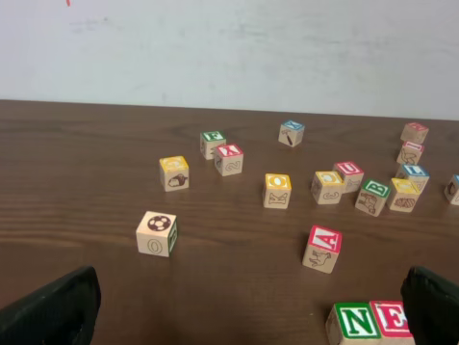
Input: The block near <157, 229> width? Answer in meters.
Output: 0.037 m
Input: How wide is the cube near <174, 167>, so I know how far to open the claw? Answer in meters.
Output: 0.034 m
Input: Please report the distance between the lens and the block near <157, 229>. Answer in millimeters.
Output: 288 mm
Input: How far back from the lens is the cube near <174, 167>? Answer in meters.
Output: 0.374 m
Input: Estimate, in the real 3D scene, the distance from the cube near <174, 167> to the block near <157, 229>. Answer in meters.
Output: 0.104 m
